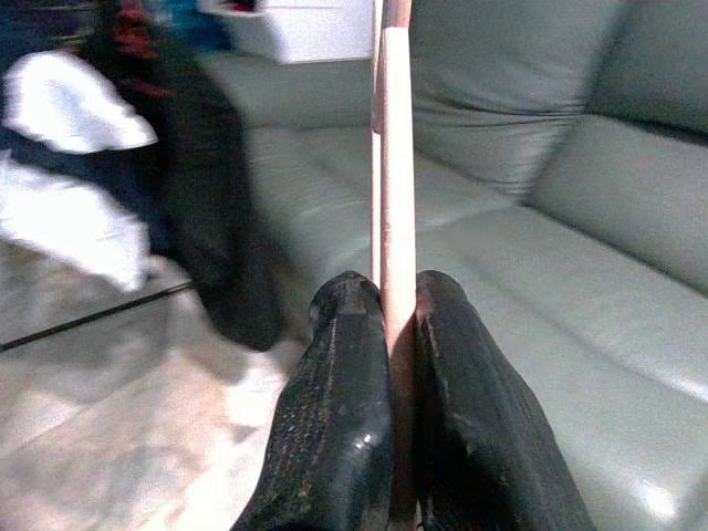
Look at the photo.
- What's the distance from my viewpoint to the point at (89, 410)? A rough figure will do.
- 0.90 m
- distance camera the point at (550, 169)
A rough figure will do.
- 0.85 m
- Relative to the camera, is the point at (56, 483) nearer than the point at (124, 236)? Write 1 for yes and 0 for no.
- 0
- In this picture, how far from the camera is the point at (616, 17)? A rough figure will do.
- 0.80 m
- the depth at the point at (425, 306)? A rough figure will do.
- 0.08 m
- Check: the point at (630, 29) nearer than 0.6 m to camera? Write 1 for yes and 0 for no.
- 0
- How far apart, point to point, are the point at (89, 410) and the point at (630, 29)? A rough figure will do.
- 1.26 m
